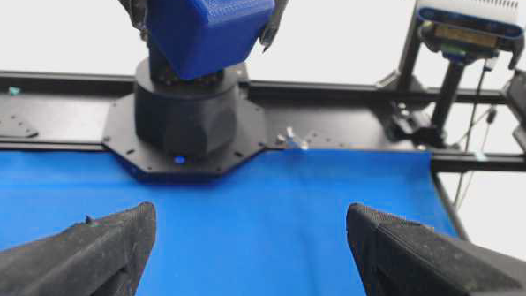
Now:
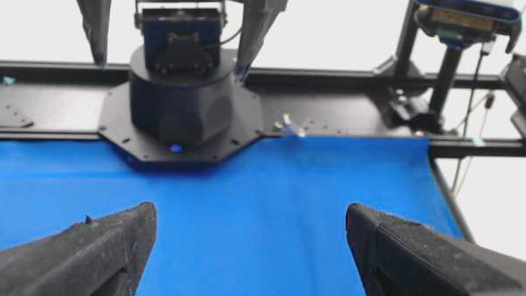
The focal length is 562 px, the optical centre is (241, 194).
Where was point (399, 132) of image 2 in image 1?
[401, 145]
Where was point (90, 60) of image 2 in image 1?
[95, 71]
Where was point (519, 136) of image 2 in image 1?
[520, 151]
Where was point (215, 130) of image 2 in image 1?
[219, 142]
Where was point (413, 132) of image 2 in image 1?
[415, 146]
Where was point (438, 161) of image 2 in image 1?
[440, 175]
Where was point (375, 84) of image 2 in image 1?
[378, 98]
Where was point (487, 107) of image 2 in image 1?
[489, 122]
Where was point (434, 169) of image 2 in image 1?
[436, 183]
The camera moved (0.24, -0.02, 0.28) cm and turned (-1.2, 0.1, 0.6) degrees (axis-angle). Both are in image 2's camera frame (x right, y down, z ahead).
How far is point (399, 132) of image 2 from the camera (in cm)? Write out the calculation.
Same point in image 1: (401, 145)
Lens distortion: small
With the camera's turn undone = (401, 145) rotated by (1.2, -0.1, -0.6) degrees = (400, 131)
Parallax in x = 400 - 399 = 1 px, too small to triangulate
Depth by eye ≈ 76.5 cm
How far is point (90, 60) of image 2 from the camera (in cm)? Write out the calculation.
Same point in image 1: (95, 71)
Lens distortion: small
With the camera's turn undone = (95, 71) rotated by (1.2, -0.1, -0.6) degrees = (92, 60)
Parallax in x = 92 - 90 = 2 px, too small to triangulate
Depth by eye ≈ 83.5 cm
